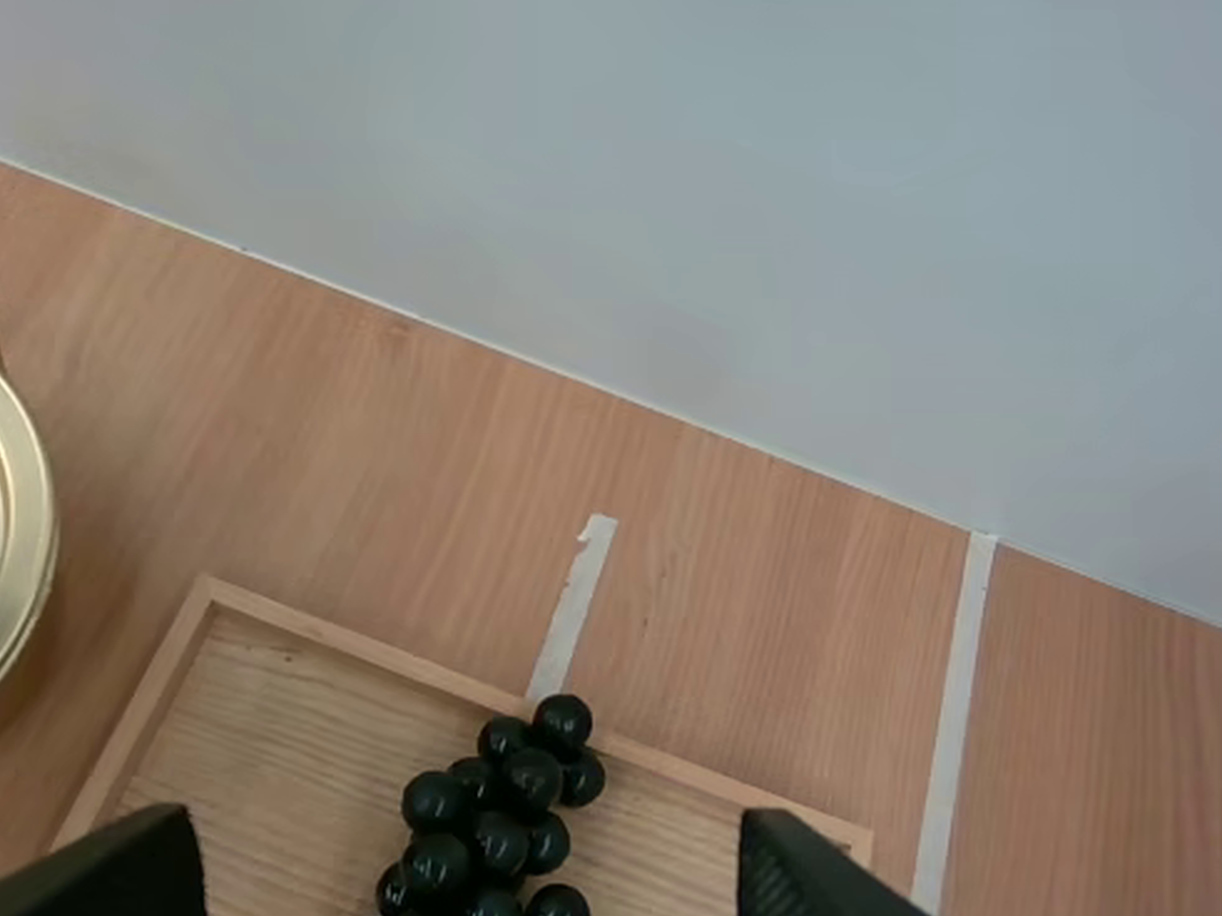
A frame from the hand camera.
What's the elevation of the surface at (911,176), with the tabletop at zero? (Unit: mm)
159 millimeters
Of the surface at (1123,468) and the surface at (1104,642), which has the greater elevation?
The surface at (1123,468)
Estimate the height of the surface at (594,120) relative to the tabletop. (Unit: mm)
136 millimeters
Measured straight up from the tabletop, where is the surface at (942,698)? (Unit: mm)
0 millimeters
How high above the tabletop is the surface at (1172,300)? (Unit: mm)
153 millimeters
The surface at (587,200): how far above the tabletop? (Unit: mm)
103 millimeters
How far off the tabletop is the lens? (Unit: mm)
360 millimeters
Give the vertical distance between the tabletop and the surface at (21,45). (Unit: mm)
74 millimeters
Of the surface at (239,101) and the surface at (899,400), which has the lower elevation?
The surface at (899,400)
